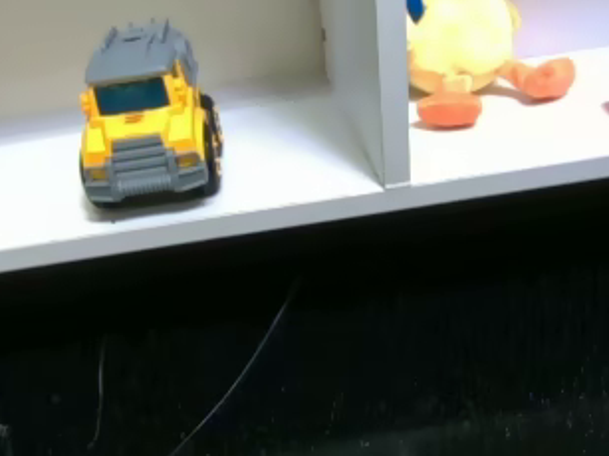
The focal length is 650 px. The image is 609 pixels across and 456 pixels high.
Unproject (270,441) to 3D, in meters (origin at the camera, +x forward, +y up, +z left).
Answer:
(0.294, -0.100, 0.016)

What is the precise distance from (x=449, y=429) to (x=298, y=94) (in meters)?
0.239

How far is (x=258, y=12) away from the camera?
0.442 m

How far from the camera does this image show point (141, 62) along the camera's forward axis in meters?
0.302

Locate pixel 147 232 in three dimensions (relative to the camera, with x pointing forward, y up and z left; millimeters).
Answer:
(302, -3, 74)

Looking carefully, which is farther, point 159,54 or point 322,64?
point 322,64

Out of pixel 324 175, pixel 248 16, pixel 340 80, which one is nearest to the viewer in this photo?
pixel 324 175

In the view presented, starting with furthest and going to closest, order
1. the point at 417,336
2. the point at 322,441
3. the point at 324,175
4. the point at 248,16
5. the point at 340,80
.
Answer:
the point at 248,16 → the point at 340,80 → the point at 417,336 → the point at 324,175 → the point at 322,441

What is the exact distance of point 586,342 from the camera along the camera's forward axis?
13.08 inches

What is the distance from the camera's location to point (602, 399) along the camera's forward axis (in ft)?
0.973

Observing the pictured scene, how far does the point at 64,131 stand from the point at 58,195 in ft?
0.307

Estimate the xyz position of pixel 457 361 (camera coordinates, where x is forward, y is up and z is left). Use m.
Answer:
(0.328, -0.069, -0.078)

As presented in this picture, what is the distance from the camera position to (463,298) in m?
0.376

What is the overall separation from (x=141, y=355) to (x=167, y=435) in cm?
6.7

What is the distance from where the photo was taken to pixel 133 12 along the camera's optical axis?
0.432 m

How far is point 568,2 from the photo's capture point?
0.445 metres

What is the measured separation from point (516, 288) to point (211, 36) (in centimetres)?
25.9

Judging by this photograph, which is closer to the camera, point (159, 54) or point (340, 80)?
point (159, 54)

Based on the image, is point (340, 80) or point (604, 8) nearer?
point (340, 80)

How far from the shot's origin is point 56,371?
0.354m

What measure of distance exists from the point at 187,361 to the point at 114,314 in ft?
0.247

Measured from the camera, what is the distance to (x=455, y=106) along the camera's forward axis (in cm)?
35.8

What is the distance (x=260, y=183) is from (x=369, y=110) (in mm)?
65
